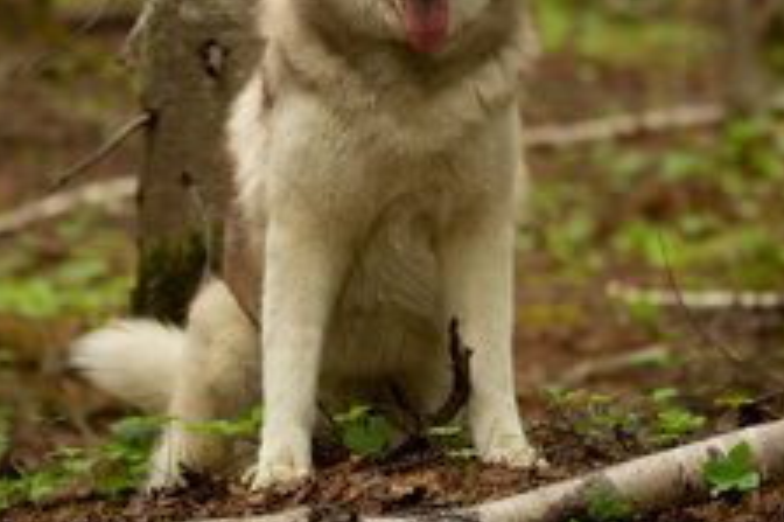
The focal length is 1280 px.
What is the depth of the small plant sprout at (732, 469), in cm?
338.9
